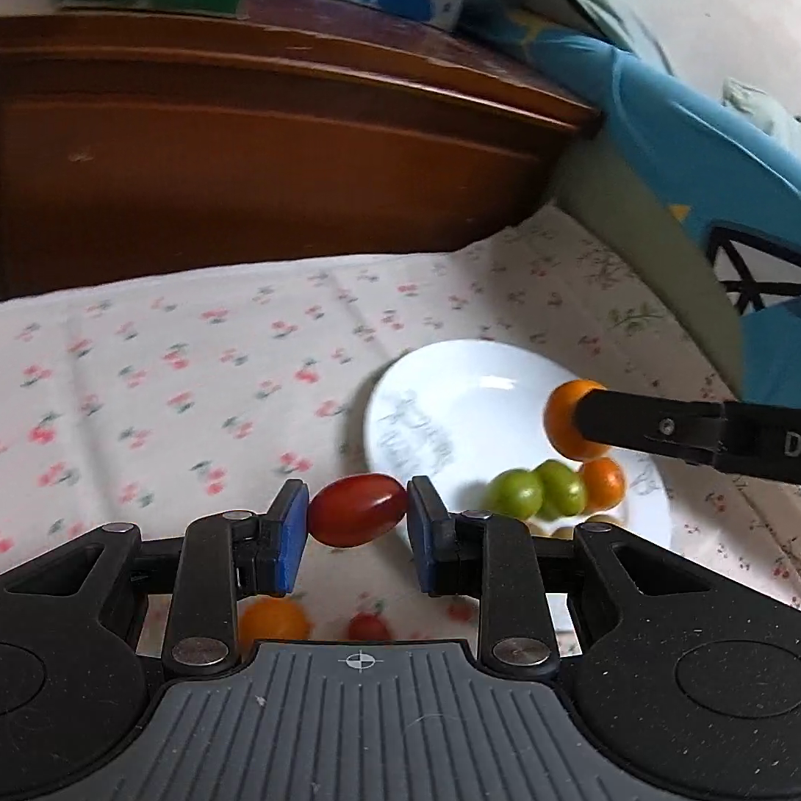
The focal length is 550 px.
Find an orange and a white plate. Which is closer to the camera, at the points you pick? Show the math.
Orange: at (564, 414), depth ~ 19.3 cm
White plate: at (435, 411), depth ~ 32.7 cm
Comparison: 19.3 < 32.7
Closer: orange
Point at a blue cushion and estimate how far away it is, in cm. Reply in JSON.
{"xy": [766, 205], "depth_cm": 28.8}
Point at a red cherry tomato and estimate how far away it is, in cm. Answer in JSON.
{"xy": [358, 510], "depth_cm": 13.7}
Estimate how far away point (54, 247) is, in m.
0.346
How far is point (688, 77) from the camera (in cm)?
83.7
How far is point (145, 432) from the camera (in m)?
0.261
